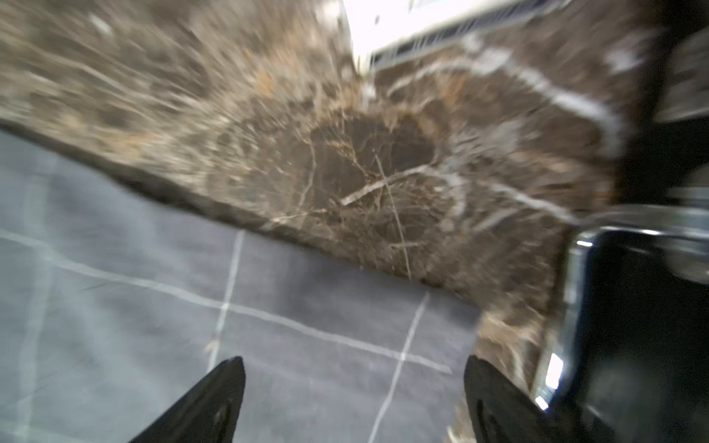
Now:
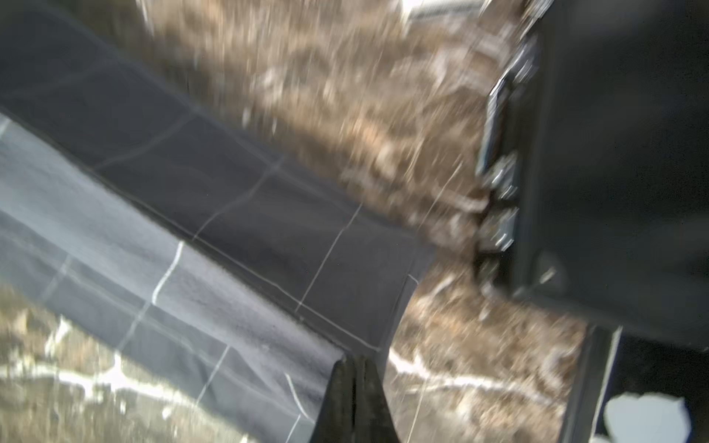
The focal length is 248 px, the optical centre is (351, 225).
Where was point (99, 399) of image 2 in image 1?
out of view
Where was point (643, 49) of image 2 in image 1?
out of view
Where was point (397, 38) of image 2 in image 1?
[350, 114]
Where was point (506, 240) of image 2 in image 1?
out of view
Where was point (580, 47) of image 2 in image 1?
out of view
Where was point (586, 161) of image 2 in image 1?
out of view
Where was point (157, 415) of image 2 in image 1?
out of view
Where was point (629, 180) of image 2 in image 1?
out of view
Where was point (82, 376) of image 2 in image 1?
out of view
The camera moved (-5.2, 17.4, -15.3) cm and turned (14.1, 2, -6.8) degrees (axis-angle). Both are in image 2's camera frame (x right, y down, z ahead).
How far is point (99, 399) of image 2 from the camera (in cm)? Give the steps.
In image 1: out of view, so can't triangulate
Depth ≈ 23.4 cm
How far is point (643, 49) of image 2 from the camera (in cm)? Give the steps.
In image 1: out of view, so can't triangulate
Depth ≈ 20.7 cm
